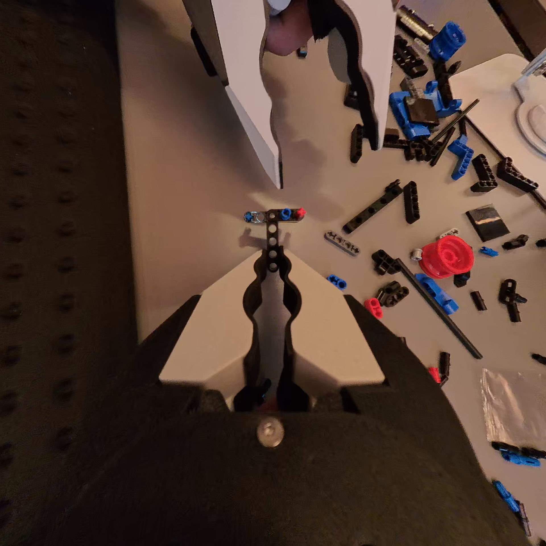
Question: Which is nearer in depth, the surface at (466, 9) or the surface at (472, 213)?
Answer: Should be the surface at (472, 213).

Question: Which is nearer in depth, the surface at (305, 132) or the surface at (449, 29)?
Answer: Should be the surface at (305, 132).

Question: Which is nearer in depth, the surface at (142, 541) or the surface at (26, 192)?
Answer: Should be the surface at (142, 541).

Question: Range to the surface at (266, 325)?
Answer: The surface at (266, 325) sits about 157 mm away.

